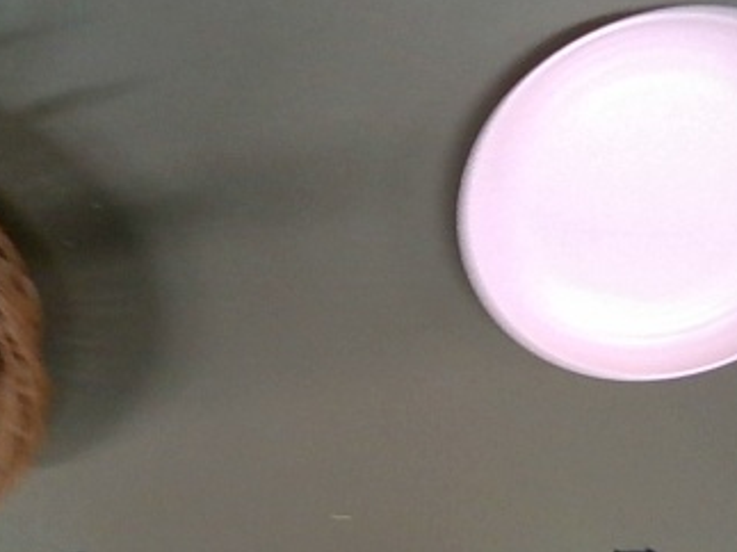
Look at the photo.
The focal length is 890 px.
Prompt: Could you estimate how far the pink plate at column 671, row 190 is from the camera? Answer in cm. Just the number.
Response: 43.5

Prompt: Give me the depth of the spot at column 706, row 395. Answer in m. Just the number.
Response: 0.504

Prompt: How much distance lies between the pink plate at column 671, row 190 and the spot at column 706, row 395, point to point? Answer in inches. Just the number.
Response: 5.5

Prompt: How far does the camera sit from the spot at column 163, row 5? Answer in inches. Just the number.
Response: 16.2

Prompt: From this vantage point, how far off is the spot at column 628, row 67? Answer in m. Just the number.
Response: 0.404

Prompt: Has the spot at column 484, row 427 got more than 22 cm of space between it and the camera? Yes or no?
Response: Yes

